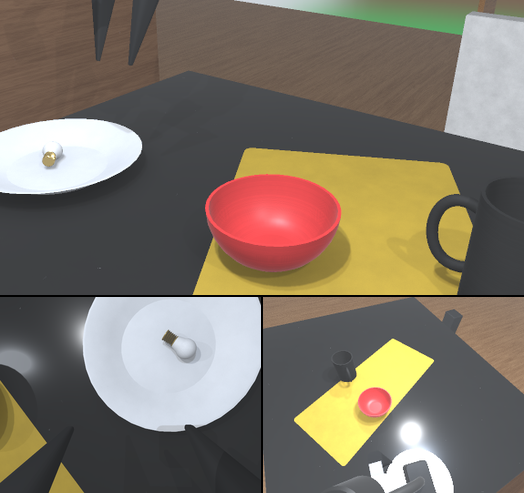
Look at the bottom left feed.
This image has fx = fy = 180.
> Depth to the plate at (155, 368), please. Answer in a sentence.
The distance from the camera to the plate at (155, 368) is 0.220 meters.
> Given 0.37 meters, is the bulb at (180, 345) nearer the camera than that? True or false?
true
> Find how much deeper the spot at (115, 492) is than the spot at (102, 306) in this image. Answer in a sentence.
The extra depth of the spot at (115, 492) over the spot at (102, 306) is 0.036 meters.
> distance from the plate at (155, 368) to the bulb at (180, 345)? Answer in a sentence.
From the plate at (155, 368) to the bulb at (180, 345) it is 0.042 meters.
